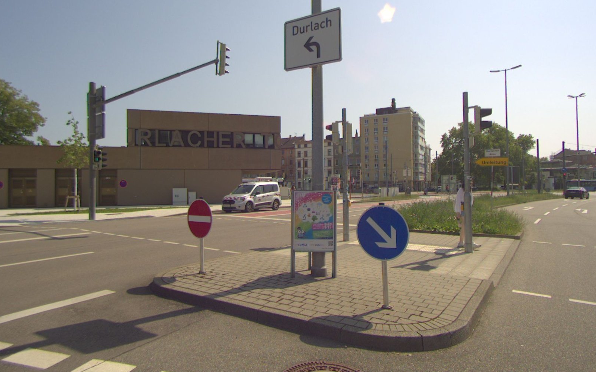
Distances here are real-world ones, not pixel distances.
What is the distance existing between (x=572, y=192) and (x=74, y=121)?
50.8m

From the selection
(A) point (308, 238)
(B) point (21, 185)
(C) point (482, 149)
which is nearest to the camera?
(A) point (308, 238)

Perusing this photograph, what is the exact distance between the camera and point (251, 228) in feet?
40.9

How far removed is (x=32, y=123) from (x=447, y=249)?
7693 cm

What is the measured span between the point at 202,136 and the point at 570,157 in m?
48.4

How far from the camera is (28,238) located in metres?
9.45

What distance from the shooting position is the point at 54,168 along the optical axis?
91.2 feet

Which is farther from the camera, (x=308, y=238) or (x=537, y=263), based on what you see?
(x=537, y=263)

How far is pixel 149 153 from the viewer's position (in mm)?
29620

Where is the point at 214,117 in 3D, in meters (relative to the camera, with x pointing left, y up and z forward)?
(7.26, 5.73, 31.30)

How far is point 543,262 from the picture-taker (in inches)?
287

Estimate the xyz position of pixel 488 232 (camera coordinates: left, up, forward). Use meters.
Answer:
(-5.59, -1.32, 10.94)

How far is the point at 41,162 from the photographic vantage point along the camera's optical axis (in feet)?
89.4

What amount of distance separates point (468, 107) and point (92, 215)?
53.3 feet

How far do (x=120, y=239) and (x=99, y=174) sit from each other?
22.3 metres

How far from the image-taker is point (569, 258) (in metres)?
7.73

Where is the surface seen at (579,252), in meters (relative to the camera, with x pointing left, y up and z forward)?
(-6.42, -1.45, 8.52)

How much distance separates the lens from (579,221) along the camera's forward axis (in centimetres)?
1528

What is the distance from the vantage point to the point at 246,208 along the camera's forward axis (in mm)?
21252

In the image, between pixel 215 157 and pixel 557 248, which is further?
pixel 215 157

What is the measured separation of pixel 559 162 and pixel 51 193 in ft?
194

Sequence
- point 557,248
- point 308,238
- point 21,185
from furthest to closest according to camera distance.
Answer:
point 21,185, point 557,248, point 308,238
